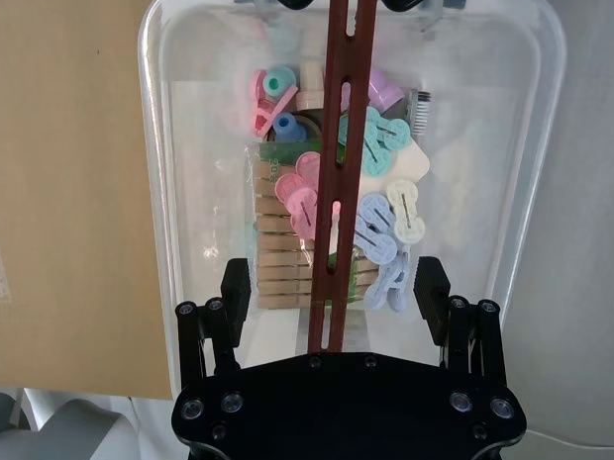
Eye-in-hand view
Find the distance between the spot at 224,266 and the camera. 14.6 in.
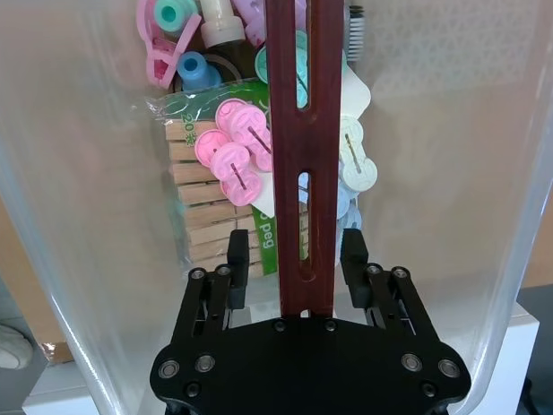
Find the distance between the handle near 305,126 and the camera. 4.2 in.
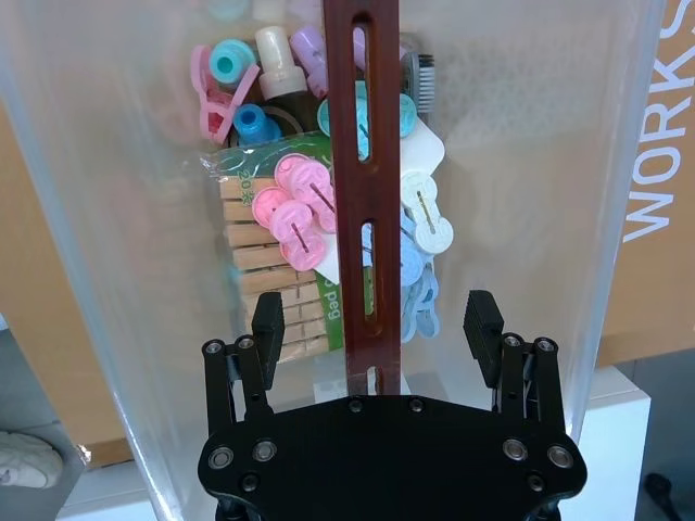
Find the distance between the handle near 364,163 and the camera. 4.8 in.
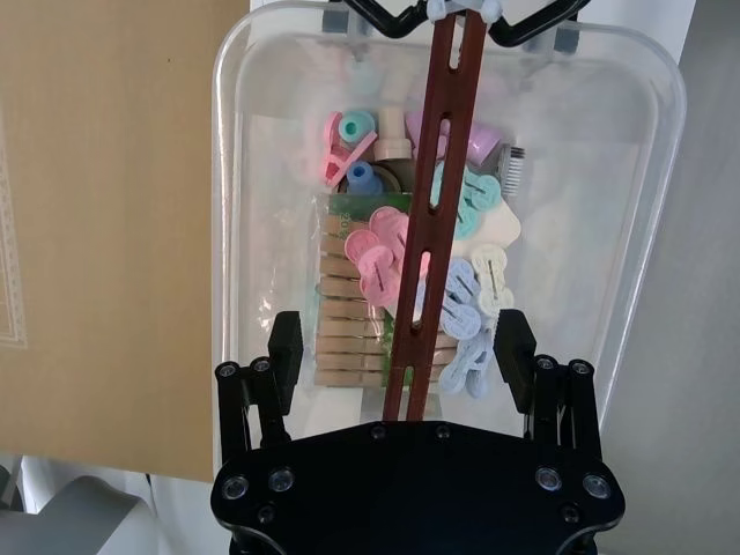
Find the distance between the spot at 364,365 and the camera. 14.1 in.
